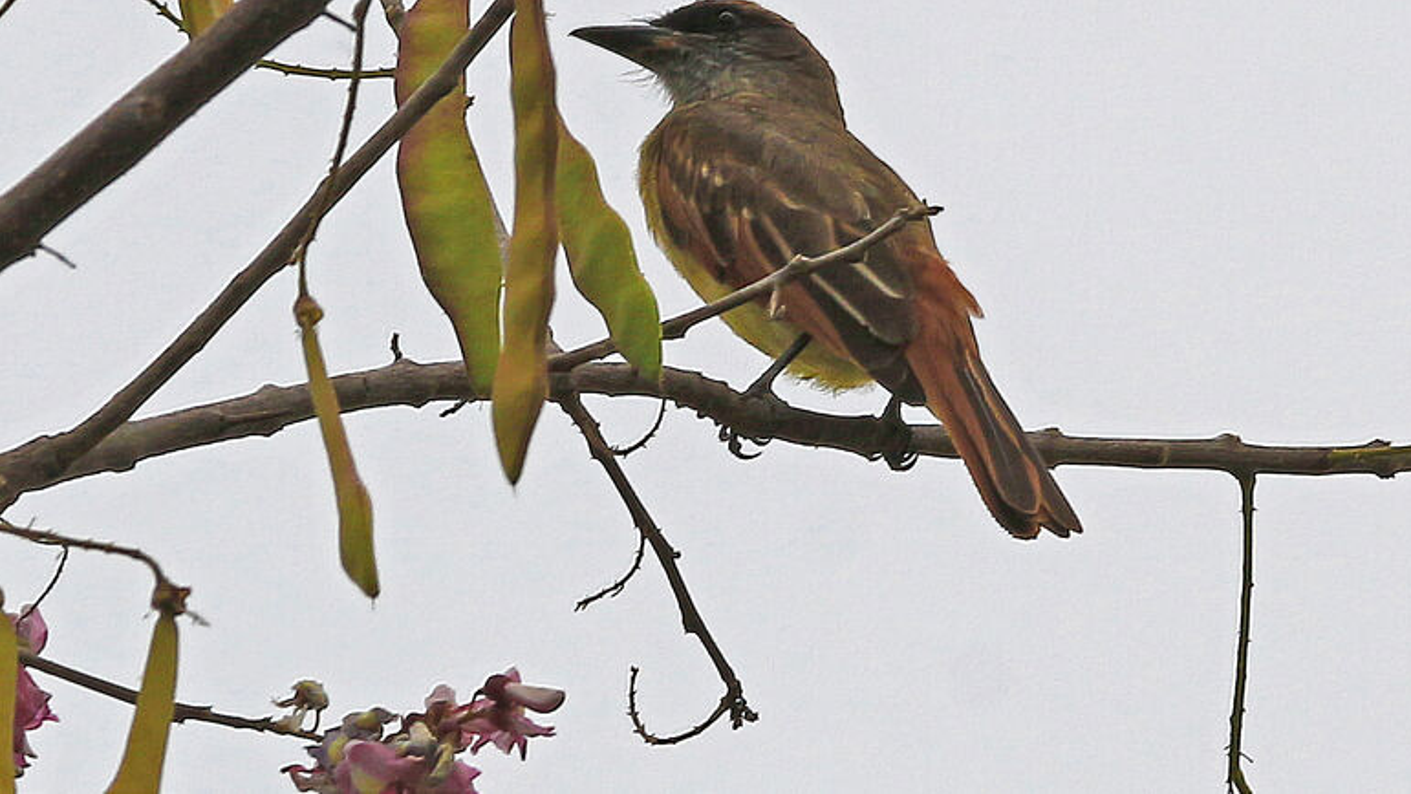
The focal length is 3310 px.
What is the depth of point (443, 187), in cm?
68.1
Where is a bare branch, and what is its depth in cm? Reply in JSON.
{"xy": [676, 586], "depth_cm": 87.1}
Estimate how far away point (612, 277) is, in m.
0.676
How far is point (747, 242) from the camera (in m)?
1.099
